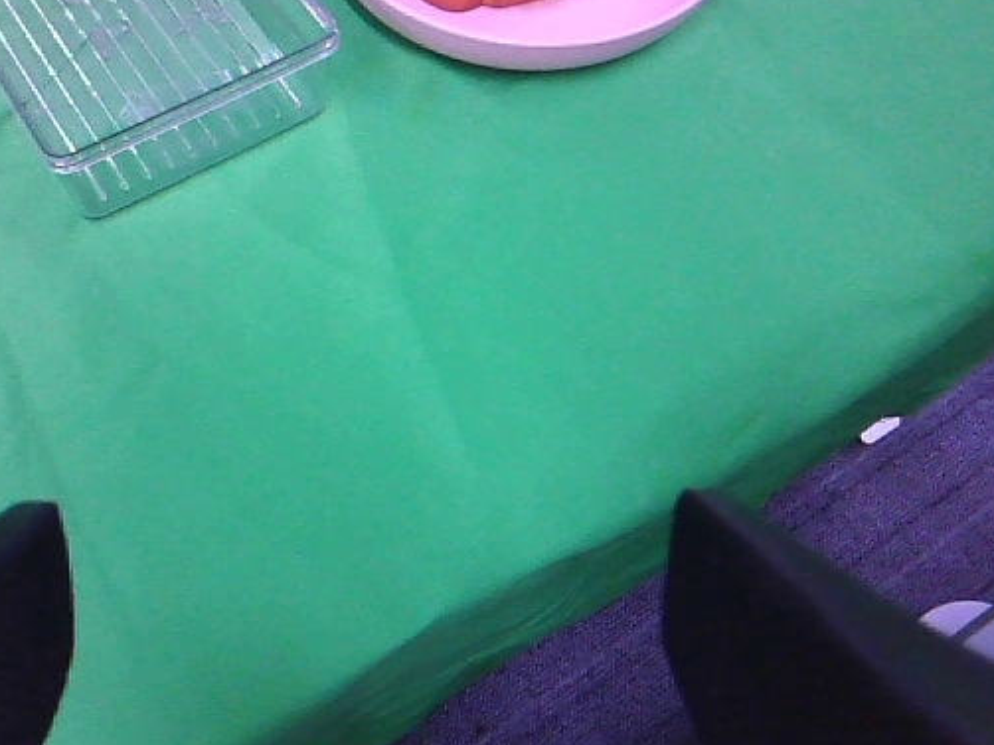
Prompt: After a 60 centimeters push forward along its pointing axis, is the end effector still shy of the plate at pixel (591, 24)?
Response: No

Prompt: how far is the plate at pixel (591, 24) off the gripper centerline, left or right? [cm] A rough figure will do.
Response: Something like 12 centimeters to the right.

